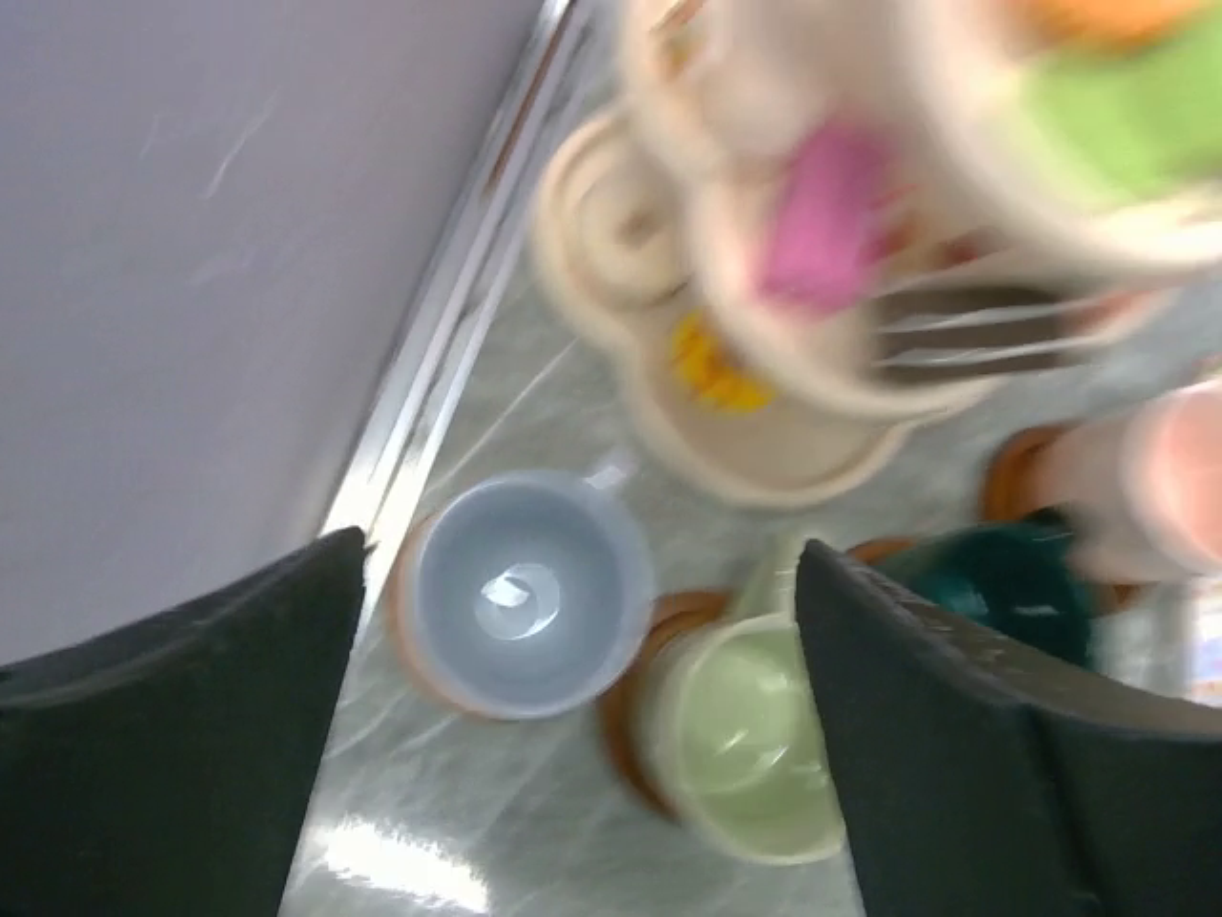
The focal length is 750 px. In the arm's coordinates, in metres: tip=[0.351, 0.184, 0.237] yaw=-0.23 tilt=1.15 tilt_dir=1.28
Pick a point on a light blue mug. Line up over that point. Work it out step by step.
Light blue mug: at (520, 593)
Going straight down, the gripper lands at: (539, 613)
Error right in the picture ≈ -0.008 m
Error up in the picture ≈ 0.009 m
Picture right, in the arm's axes = (cos(yaw), sin(yaw)) = (cos(-0.23), sin(-0.23)) = (0.974, -0.228)
Picture up, in the arm's axes = (-sin(yaw), cos(yaw)) = (0.228, 0.974)
Move = error right · picture right + error up · picture up = -0.008 · (0.974, -0.228) + 0.009 · (0.228, 0.974) = (-0.006, 0.011) m
Target = tip + move = (0.351, 0.184) + (-0.006, 0.011) = (0.345, 0.195) m
Length of the move = √((-0.006)² + 0.011²) = 0.013 m
Lined up before moving (within 0.02 m)? 0.013 < 0.02, so yes
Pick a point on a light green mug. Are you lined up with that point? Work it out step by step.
Light green mug: at (755, 736)
Going straight down, the gripper lands at: (539, 613)
Error right in the picture ≈ 0.097 m
Error up in the picture ≈ -0.050 m
Picture right, in the arm's axes = (cos(yaw), sin(yaw)) = (cos(-0.23), sin(-0.23)) = (0.974, -0.228)
Picture up, in the arm's axes = (-sin(yaw), cos(yaw)) = (0.228, 0.974)
Move = error right · picture right + error up · picture up = 0.097 · (0.974, -0.228) + (-0.050) · (0.228, 0.974) = (0.083, -0.071) m
Target = tip + move = (0.351, 0.184) + (0.083, -0.071) = (0.434, 0.113) m
Length of the move = √(0.083² + (-0.071)²) = 0.109 m
Lined up (within 0.02 m)? 0.109 ≥ 0.02, so no
